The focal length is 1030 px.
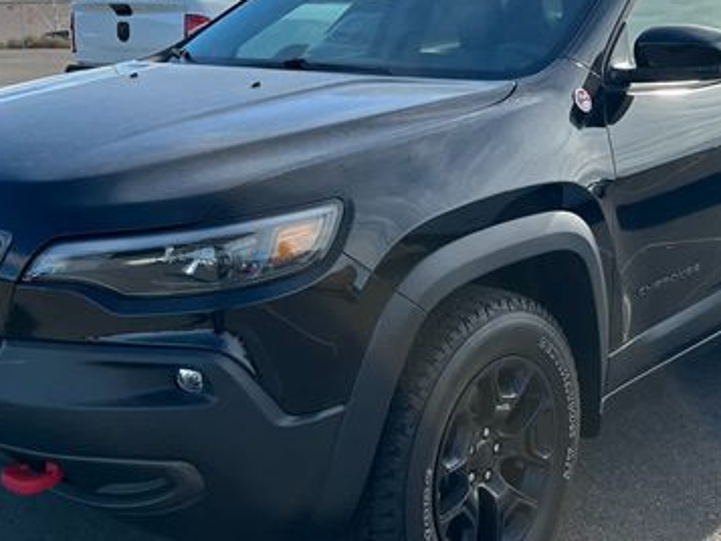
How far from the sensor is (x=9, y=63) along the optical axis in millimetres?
31192

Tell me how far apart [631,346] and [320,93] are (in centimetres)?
117

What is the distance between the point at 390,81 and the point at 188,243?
1.05m

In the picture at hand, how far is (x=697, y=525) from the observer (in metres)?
3.12

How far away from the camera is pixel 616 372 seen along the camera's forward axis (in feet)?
9.84

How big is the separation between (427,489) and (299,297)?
1.96 feet

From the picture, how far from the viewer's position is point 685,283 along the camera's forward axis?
322 centimetres

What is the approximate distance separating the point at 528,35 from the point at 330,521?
1.55 metres

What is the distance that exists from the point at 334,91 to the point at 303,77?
317mm

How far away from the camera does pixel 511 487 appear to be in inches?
108

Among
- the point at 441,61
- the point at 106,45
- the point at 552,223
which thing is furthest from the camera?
the point at 106,45

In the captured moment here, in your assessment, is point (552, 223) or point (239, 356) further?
point (552, 223)

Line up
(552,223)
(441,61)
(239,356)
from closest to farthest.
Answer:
(239,356), (552,223), (441,61)

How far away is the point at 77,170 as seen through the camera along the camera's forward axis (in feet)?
7.11

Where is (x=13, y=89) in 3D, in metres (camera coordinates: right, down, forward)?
(-1.10, -0.57, 3.21)

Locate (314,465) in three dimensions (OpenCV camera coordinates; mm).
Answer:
(-98, 406, 2171)

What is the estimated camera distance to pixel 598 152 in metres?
2.77

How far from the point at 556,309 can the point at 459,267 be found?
23.8 inches

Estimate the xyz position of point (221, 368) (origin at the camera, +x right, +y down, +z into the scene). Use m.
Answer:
(-0.27, 0.19, 2.02)

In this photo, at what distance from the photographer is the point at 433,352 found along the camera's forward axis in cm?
236

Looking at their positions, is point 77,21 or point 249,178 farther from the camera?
point 77,21

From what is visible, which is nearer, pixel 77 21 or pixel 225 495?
pixel 225 495

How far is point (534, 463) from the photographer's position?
2.77 meters
